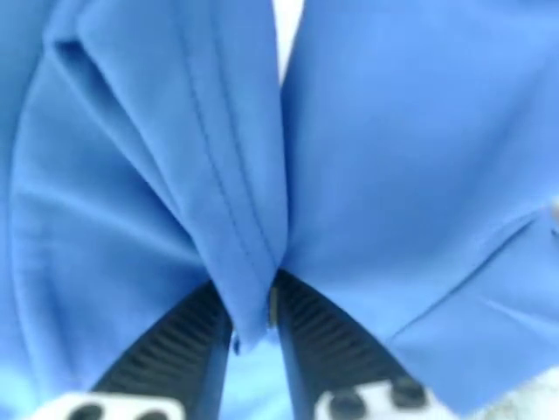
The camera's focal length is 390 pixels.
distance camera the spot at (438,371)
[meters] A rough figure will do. 0.16 m
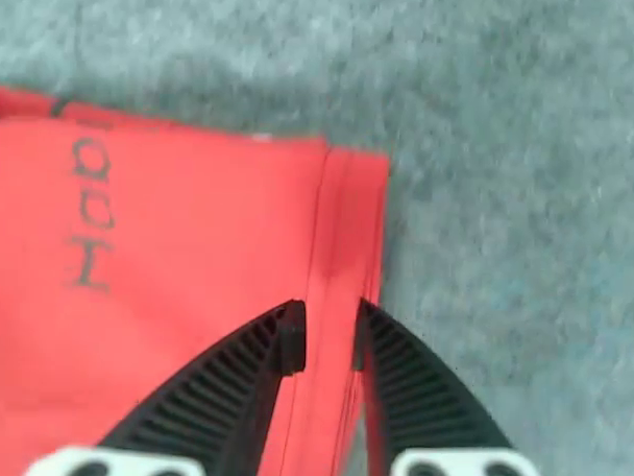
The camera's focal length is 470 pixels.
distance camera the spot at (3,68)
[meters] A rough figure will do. 0.16 m
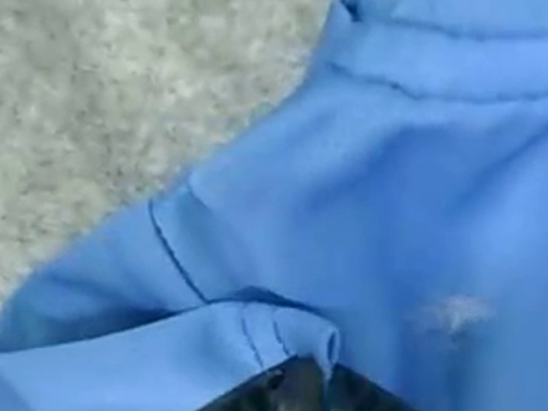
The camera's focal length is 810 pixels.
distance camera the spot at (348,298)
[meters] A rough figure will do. 0.13 m
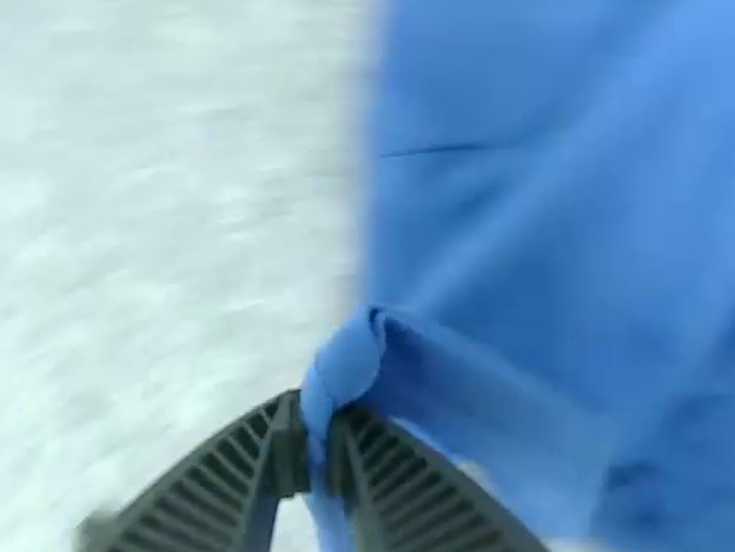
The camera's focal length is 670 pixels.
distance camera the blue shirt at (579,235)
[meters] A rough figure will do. 0.24 m
